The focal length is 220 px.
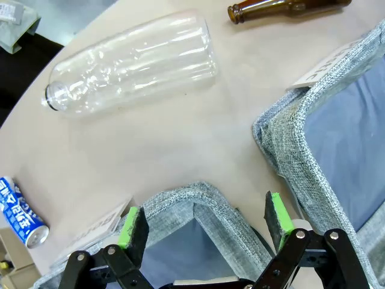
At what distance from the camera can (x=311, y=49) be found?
0.790 ft

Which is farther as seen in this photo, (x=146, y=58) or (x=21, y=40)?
(x=21, y=40)

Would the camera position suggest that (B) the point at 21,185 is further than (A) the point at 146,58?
Yes

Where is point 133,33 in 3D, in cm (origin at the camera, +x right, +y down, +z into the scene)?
(-6.2, -12.0, 20.2)

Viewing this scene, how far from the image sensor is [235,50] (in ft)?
0.84

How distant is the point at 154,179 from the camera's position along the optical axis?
0.852ft

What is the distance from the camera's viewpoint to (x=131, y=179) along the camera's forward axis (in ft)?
0.87

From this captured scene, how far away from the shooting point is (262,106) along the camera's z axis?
24.6 centimetres

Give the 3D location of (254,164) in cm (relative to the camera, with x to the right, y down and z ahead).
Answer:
(7.0, 1.8, 24.2)

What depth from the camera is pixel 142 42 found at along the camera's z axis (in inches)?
7.96

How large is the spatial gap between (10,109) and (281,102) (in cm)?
61.6

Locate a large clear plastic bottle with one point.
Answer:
(133, 64)

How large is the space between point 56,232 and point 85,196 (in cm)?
9.3

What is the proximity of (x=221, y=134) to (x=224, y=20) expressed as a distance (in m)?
0.16

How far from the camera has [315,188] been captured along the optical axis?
13.1cm

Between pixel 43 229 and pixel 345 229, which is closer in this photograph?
pixel 345 229

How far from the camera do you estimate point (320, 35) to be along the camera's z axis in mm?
240

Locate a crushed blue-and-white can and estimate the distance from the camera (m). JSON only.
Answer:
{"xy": [17, 211], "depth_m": 0.250}

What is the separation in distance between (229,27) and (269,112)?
129 millimetres
